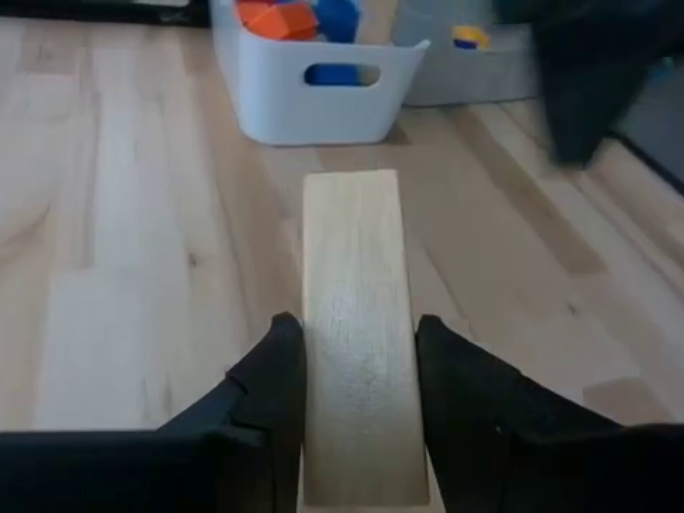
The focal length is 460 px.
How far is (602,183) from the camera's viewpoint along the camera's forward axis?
1.352 feet

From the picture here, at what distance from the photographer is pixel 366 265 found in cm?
11.3

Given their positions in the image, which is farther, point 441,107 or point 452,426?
point 441,107

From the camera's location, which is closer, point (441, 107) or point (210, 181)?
point (210, 181)

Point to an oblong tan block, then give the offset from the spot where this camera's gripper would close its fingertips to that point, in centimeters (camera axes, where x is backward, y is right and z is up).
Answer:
(351, 271), offset (-0.2, -0.1, 1.7)

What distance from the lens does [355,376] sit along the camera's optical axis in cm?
10.3

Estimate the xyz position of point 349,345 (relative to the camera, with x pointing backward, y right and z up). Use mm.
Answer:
(-106, 2, -20)

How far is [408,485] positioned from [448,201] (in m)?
0.274

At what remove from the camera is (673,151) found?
8.086ft

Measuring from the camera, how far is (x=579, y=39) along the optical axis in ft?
0.477

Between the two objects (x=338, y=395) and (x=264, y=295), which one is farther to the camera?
(x=264, y=295)

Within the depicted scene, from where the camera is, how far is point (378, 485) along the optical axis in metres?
0.094

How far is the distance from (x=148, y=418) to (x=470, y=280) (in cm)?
20.0

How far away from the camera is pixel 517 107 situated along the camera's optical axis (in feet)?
1.590

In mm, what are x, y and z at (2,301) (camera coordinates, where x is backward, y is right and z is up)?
(-214, -167, -22)

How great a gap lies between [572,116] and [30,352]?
23.3 cm

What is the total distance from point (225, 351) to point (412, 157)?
230 mm

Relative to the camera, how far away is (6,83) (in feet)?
1.102
